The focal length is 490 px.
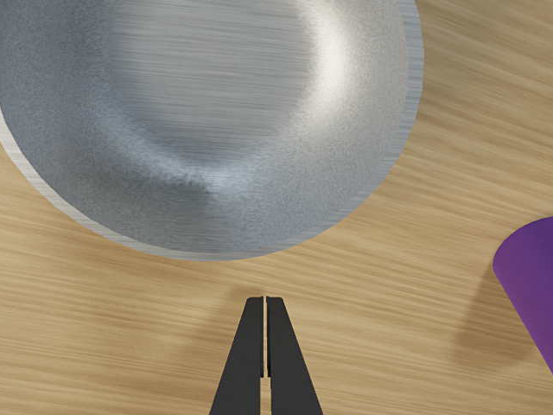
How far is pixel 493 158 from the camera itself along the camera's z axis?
0.143 metres

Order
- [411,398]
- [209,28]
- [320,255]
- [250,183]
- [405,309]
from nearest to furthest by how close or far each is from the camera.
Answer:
[209,28] → [250,183] → [320,255] → [405,309] → [411,398]

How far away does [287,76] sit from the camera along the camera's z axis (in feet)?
0.388

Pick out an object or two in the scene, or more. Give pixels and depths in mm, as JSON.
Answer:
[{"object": "bowl", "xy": [201, 113], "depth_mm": 123}]

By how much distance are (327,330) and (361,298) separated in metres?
0.021

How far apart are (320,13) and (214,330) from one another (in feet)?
0.396

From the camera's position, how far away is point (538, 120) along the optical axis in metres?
0.136

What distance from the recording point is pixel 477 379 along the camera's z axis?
21.6cm

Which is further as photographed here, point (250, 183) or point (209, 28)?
point (250, 183)

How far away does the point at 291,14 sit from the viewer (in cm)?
10.9

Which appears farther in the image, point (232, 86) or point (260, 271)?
point (260, 271)

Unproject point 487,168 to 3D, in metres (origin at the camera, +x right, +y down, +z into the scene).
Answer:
(0.062, -0.012, 0.145)

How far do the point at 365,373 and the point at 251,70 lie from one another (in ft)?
0.472

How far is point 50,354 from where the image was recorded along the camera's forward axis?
0.185 m

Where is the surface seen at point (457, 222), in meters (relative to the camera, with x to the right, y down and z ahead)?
(0.058, 0.005, 0.157)

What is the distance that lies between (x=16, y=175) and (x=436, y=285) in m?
0.140

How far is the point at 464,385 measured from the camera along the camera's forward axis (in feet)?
0.716

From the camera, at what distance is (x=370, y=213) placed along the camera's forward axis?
152 millimetres
